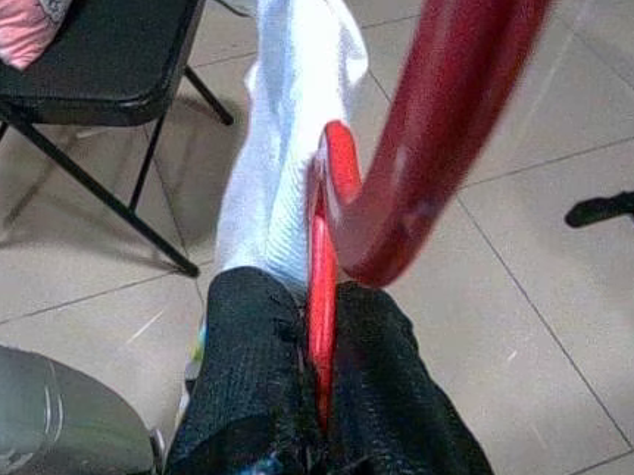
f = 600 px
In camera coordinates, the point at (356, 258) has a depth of 62mm.
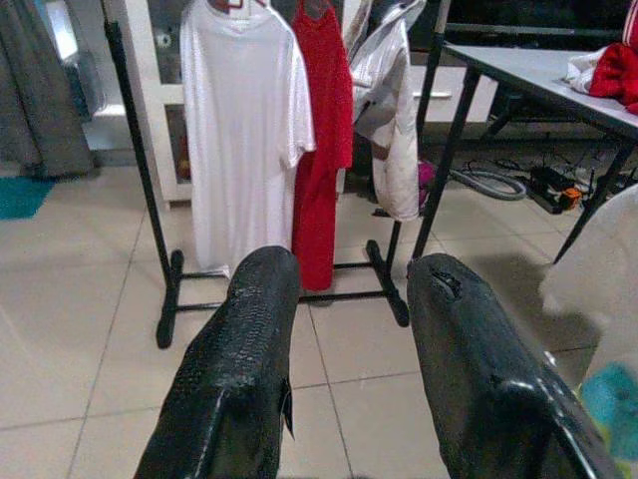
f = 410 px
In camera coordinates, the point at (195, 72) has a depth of 880mm.
